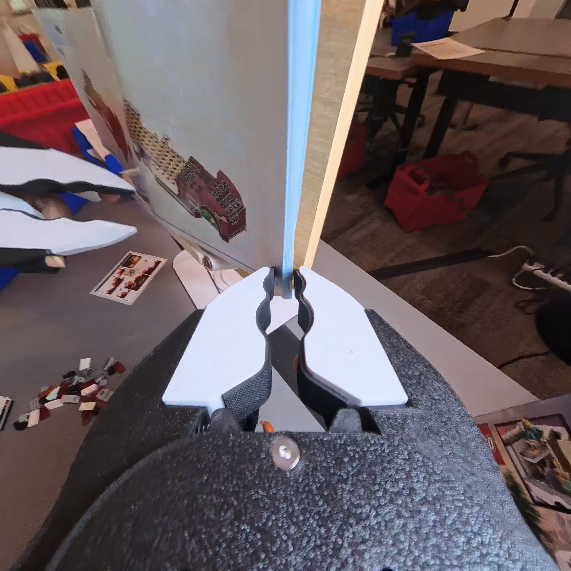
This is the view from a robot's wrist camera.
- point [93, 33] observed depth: 16.8cm
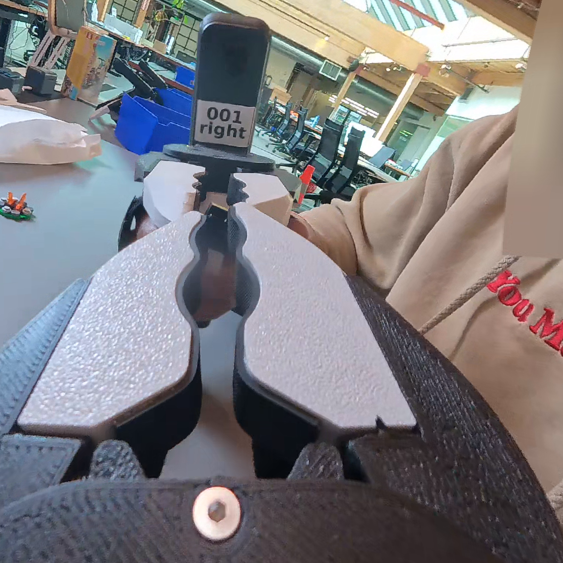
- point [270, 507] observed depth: 5.4cm
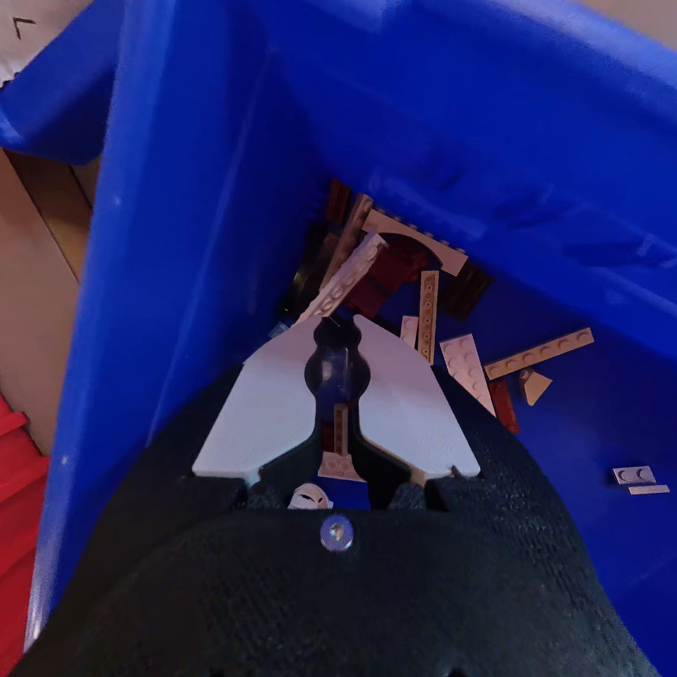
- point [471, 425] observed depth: 7.5cm
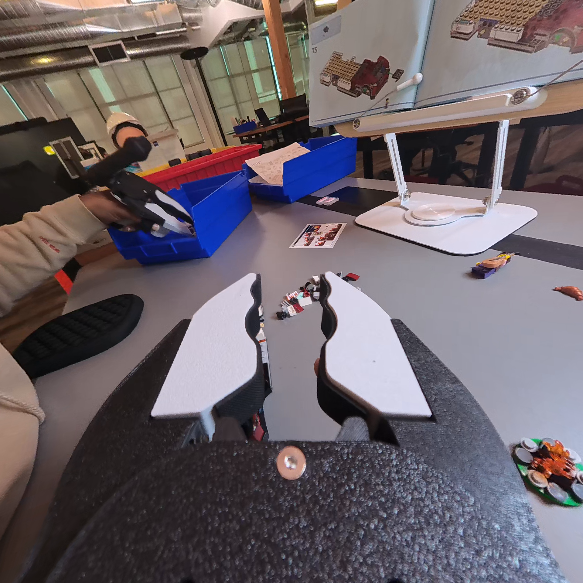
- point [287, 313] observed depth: 30.2cm
